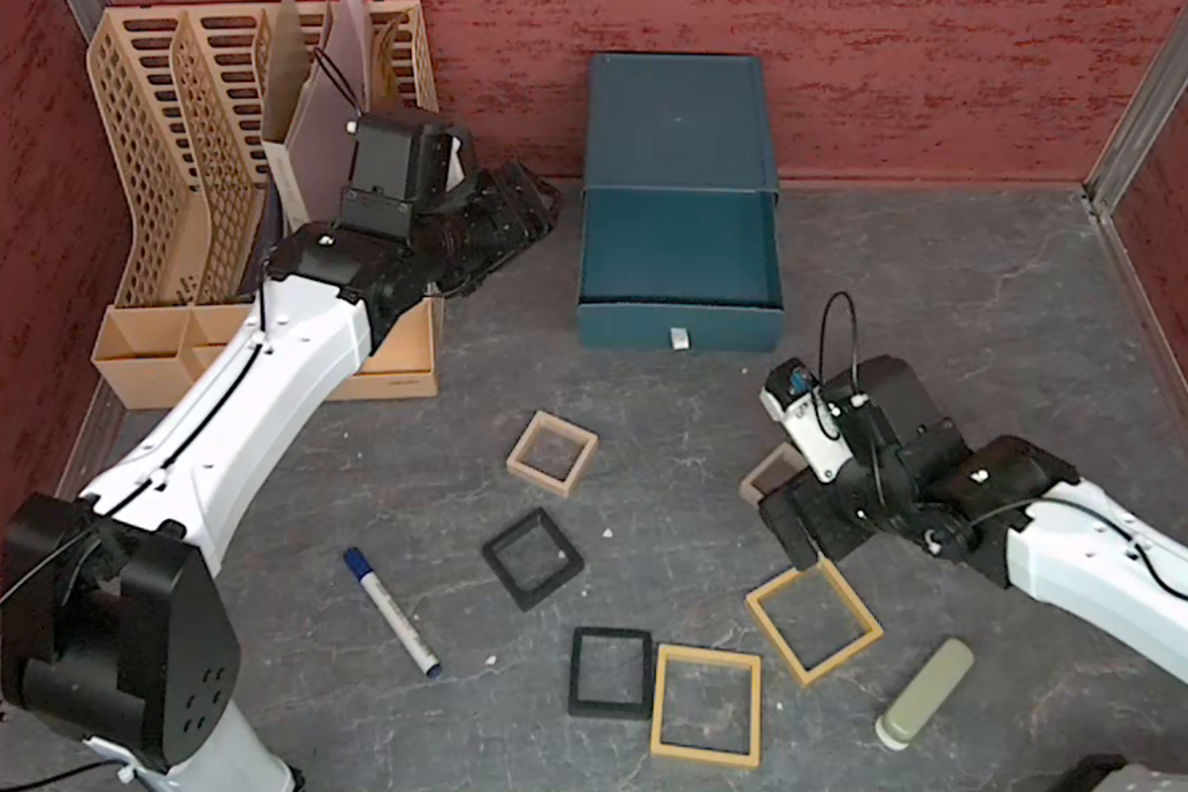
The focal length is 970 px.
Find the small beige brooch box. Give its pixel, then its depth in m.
(555, 456), 0.990 m
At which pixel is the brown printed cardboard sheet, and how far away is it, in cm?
(284, 50), 96.5 cm
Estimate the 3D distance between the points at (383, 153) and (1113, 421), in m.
0.824
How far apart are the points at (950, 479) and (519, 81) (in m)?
0.723
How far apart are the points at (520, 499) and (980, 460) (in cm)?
48.5
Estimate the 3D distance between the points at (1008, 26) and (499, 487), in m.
0.754
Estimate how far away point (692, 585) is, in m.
0.911
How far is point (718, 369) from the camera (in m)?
1.064
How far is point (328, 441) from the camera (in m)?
1.009
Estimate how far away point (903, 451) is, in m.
0.637
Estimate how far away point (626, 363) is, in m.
1.064
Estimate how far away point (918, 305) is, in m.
1.124
